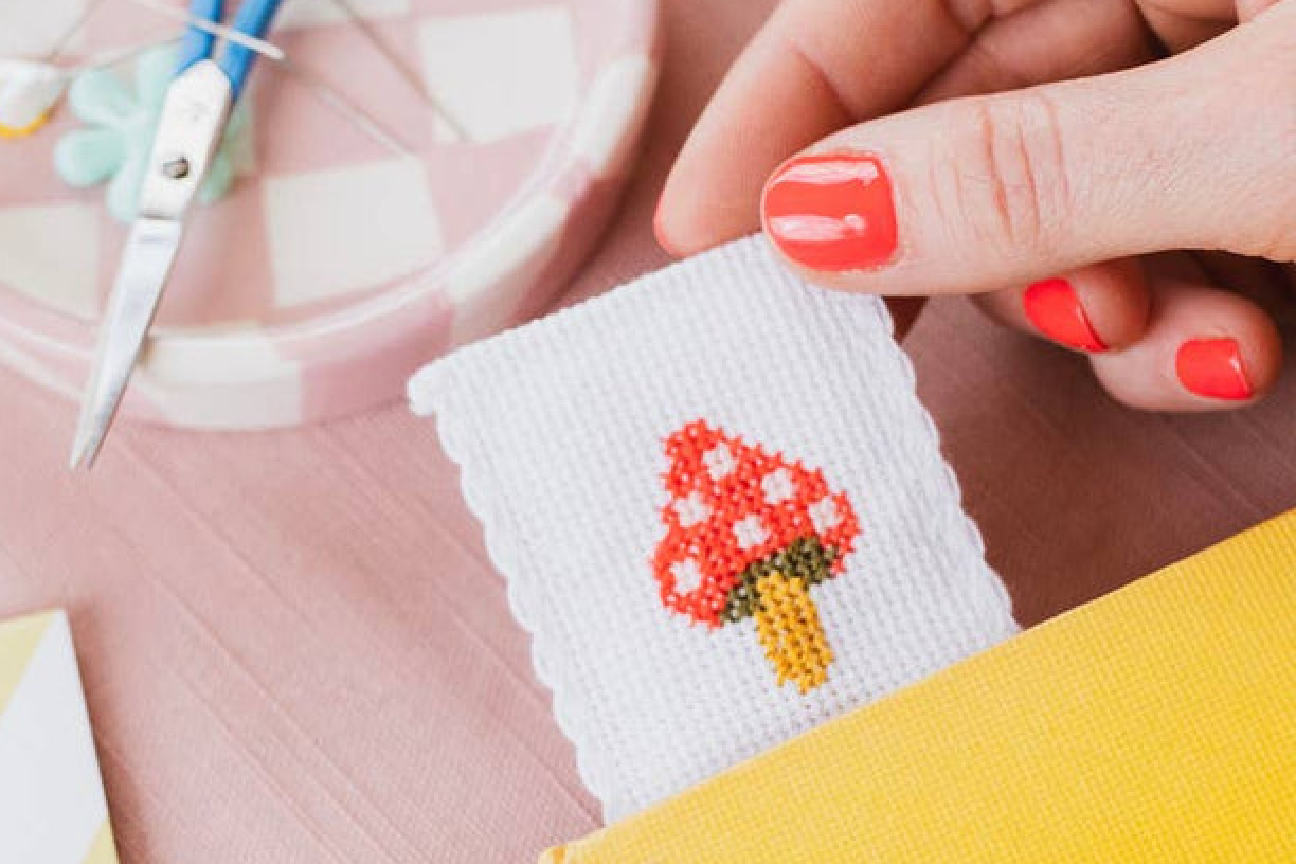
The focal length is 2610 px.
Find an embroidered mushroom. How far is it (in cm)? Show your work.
Pixel: (752, 545)
Endpoints: (689, 424), (822, 680)
Size in the image = √((822 - 689)² + (680 - 424)²) = 288 px
True size ≈ 3.2 cm
Distance from the camera = focal length × true size / size in the image = 2610 × 3.2 / 288 = 29.0 cm
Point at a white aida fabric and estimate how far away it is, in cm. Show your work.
Pixel: (712, 513)
Endpoints: (513, 331), (894, 687)
Size in the image = √((894 - 513)² + (687 - 331)²) = 521 px
True size ≈ 5.7 cm
Distance from the camera = focal length × true size / size in the image = 2610 × 5.7 / 521 = 28.6 cm
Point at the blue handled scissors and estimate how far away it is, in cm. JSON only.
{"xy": [198, 49], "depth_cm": 34.3}
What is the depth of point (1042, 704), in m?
0.274
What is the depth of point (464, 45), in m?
0.350
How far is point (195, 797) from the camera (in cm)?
32.3
